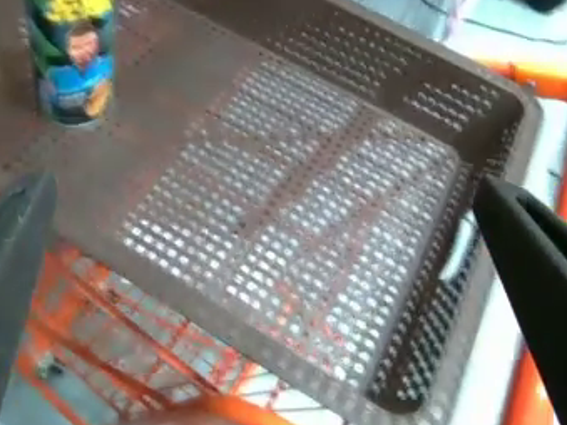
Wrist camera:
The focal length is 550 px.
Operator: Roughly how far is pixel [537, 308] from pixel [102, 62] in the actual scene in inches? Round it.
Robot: 15
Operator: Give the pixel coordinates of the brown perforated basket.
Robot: [484, 96]
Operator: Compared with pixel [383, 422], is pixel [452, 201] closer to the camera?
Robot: no
